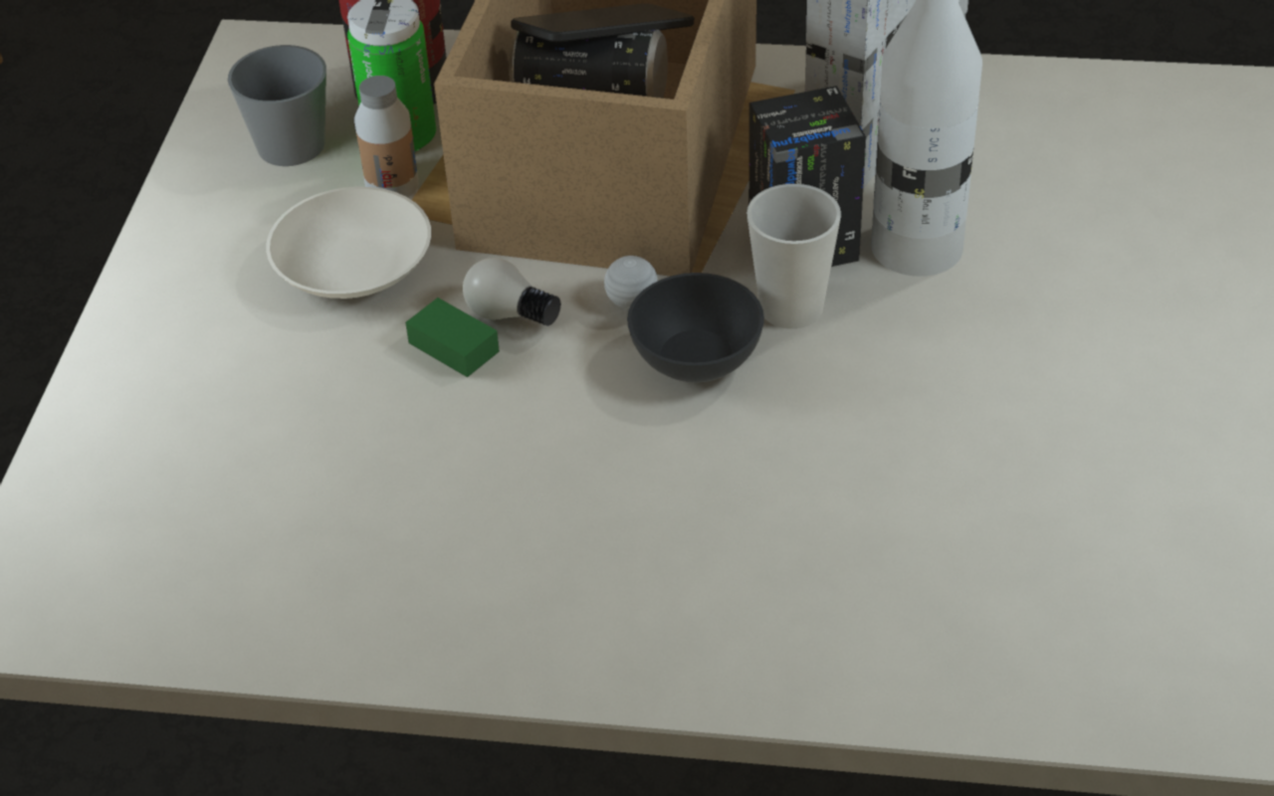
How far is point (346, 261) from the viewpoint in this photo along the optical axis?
1.683 m

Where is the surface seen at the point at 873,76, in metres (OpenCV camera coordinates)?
(0.193, -0.264, 1.657)

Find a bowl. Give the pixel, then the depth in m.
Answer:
(348, 242), 1.700 m

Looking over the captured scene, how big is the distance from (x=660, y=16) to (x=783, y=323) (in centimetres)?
29.0

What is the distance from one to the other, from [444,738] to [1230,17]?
1717 millimetres

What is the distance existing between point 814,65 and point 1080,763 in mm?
635

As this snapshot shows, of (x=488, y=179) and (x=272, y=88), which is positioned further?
(x=272, y=88)

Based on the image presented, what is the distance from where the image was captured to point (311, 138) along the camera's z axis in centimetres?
176.9

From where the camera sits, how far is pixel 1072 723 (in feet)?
4.370

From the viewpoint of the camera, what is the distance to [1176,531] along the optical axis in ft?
4.747

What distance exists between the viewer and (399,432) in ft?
5.068

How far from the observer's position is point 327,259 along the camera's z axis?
5.531 ft

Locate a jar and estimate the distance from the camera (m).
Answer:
(394,56), 1.709 m

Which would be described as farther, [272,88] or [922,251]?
[272,88]

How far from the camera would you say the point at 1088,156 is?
1754mm

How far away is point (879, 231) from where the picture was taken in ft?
5.397

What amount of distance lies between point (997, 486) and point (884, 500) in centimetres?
8.5

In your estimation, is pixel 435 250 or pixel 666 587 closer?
pixel 666 587

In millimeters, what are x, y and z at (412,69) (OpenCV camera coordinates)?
(-192, -281, 1728)
